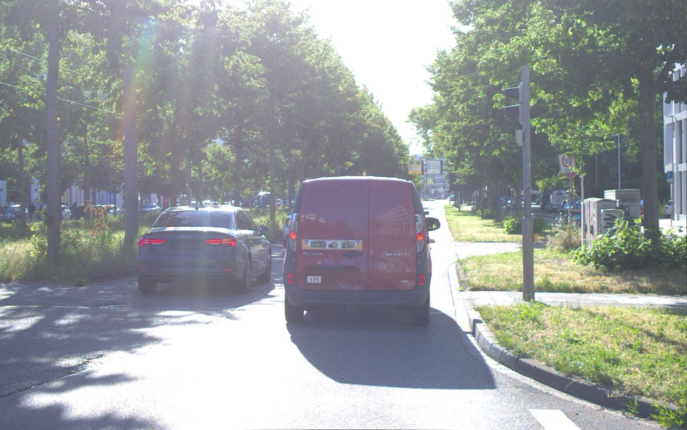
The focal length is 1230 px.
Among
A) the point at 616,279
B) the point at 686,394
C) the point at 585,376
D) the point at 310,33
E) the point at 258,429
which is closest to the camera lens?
the point at 258,429

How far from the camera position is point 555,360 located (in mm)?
10853

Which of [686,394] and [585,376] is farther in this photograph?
[585,376]

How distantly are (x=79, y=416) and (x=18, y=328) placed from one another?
5.88m

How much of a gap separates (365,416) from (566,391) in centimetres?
224

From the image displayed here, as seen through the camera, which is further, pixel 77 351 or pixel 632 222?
pixel 632 222

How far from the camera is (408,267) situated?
13.7 meters

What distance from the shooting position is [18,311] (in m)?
16.1

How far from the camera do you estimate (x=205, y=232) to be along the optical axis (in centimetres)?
1811

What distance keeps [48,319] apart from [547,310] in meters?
6.27

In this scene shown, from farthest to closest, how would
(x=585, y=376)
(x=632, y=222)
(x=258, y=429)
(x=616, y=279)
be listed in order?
(x=632, y=222) > (x=616, y=279) > (x=585, y=376) > (x=258, y=429)

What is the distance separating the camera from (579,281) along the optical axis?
20.5m

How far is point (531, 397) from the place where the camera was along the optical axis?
984 centimetres

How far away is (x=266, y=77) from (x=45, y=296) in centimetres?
1690

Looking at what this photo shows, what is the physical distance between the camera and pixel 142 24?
24.2m

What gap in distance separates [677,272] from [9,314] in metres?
11.6

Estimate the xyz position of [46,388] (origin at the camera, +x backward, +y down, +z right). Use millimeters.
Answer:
(-9758, 1408, -2344)

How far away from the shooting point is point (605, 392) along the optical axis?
31.4 feet

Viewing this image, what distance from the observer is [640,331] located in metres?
13.0

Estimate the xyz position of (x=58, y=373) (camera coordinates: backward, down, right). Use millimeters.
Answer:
(-10488, 1385, -2415)

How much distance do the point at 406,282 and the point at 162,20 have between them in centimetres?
1292

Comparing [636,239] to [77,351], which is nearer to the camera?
[77,351]

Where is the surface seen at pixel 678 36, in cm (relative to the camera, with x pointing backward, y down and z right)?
(-1921, -271, 528)
